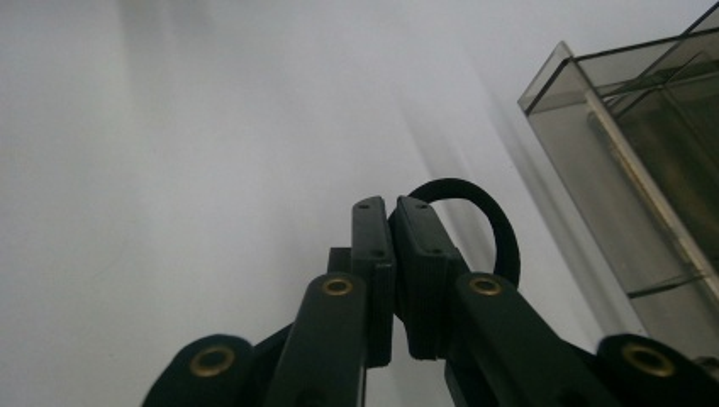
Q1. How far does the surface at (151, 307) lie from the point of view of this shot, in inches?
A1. 4.9

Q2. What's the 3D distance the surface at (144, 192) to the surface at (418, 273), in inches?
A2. 4.6

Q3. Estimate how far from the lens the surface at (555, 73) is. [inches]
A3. 4.8

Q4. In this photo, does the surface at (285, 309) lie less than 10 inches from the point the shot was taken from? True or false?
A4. True

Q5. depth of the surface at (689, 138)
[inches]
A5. 5.8

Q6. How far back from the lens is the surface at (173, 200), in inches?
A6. 5.6

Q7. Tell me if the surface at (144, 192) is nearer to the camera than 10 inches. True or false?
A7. True

